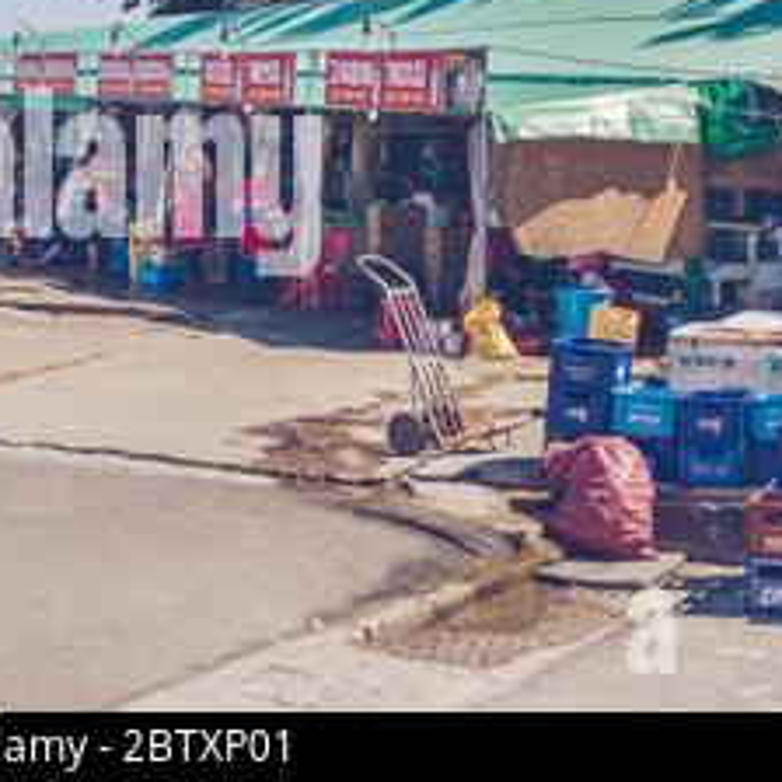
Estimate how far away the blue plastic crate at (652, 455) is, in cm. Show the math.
Edge pixels: (625, 436), (674, 482)
True size ≈ 40.5 cm
Size in the image = √((674 − 625)² + (482 − 436)²) = 67 px
Focal length ≈ 2030 px
Depth = focal length × true size ÷ size in the image = 2030 × 40.5 ÷ 67 = 1227.1 cm
